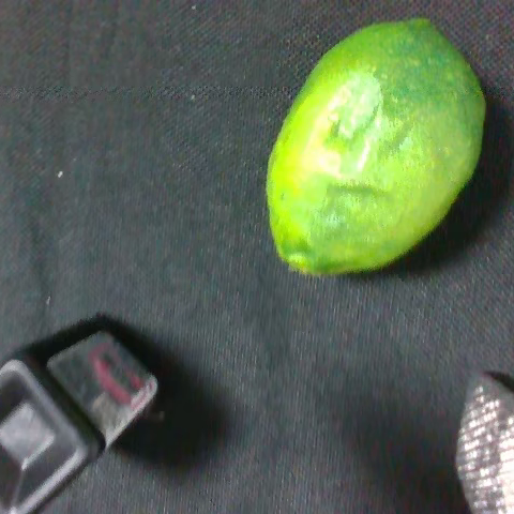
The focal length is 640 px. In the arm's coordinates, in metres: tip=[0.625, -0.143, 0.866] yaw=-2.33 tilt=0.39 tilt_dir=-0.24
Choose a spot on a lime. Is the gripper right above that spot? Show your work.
Lime: pixel (377, 150)
Spot straight below the gripper: (270, 319)
Gap right in the image ≈ 0.036 m
Gap up in the image ≈ 0.059 m
Image right, in the arm's axes = (cos(yaw), sin(yaw)) = (cos(-2.33), sin(-2.33)) = (-0.688, -0.725)
Image up, in the arm's axes = (-sin(yaw), cos(yaw)) = (0.725, -0.688)
Move = gap right * image right + gap up * image up = 0.036 * (-0.688, -0.725) + 0.059 * (0.725, -0.688) = (0.018, -0.067) m
Goal = tip + move = (0.625, -0.143) + (0.018, -0.067) = (0.643, -0.210) m
Distance to move = sqrt(0.018^2 + (-0.067)^2) = 0.069 m
Lined up (within 0.02 m)? 0.069 >= 0.02, so no
